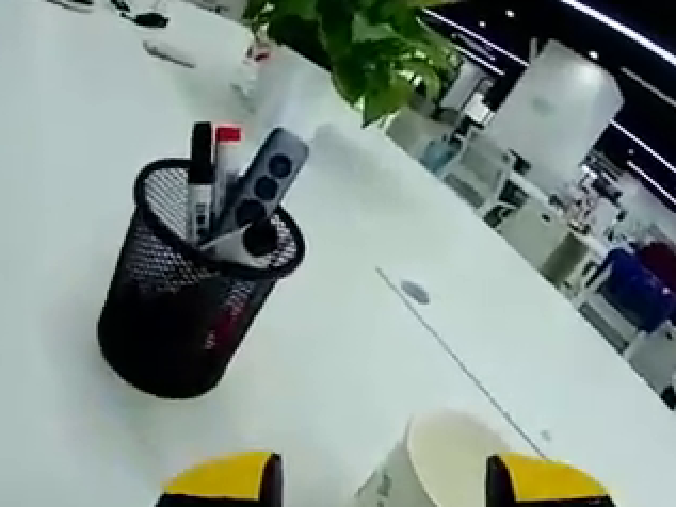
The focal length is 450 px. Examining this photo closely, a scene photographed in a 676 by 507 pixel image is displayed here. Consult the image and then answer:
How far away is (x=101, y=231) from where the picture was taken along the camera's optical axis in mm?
294

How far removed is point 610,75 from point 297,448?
228.29 inches

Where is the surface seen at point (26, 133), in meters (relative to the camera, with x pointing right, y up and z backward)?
(-0.283, 0.108, -0.324)

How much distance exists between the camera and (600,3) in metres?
3.171

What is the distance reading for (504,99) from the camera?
15.910 ft

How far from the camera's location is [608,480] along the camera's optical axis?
0.381 metres

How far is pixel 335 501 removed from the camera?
22.3 centimetres

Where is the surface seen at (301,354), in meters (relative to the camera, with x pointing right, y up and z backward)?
(-0.026, -0.072, -0.313)

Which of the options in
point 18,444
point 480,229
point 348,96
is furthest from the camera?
point 480,229

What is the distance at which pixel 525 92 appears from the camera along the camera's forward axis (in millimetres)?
4688

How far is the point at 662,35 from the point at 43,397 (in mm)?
4429

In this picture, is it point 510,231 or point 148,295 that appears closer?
point 148,295

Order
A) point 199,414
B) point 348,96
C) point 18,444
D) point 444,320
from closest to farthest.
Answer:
point 18,444, point 199,414, point 444,320, point 348,96

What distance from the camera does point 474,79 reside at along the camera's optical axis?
16.119ft

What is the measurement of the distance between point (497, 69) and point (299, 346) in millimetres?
5509

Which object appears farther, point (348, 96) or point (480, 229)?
point (480, 229)

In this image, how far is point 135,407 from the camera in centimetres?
20.5

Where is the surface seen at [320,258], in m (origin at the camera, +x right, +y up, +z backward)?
(-0.017, -0.005, -0.448)

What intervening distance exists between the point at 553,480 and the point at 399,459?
0.319 feet

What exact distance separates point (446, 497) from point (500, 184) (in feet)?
10.167

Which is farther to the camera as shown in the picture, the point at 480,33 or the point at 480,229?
the point at 480,33

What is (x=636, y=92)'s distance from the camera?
14.504 ft

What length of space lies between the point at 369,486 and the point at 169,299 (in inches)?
4.89
